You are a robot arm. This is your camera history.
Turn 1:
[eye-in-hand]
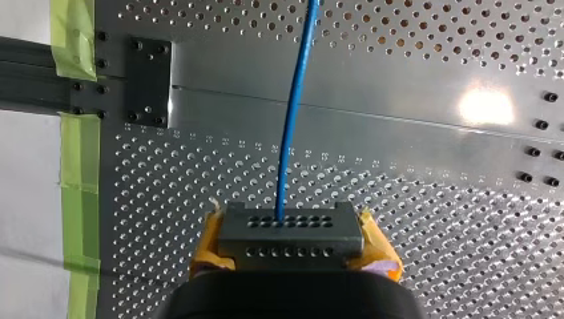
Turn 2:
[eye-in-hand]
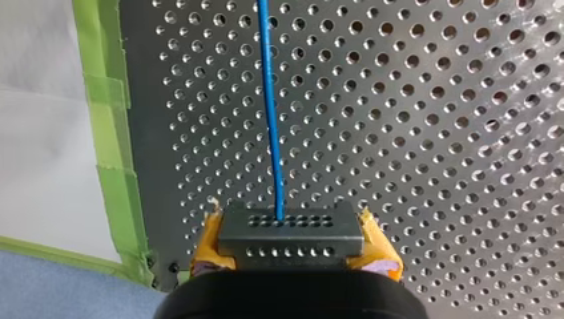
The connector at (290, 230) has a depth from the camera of 12 centimetres.
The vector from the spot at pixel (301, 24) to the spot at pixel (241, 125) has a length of 9 centimetres.
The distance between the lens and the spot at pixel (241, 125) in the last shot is 33 centimetres.
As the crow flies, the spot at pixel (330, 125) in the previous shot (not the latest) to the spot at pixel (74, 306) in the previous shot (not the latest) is 43 centimetres.
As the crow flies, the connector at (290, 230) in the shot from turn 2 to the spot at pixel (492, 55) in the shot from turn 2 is 22 centimetres.
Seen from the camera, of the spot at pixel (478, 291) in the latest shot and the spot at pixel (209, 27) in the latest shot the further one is the spot at pixel (478, 291) in the latest shot.
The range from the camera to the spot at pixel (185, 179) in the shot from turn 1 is 49 centimetres.
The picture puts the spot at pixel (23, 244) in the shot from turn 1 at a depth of 54 centimetres.
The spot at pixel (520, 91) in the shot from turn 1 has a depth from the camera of 43 centimetres.
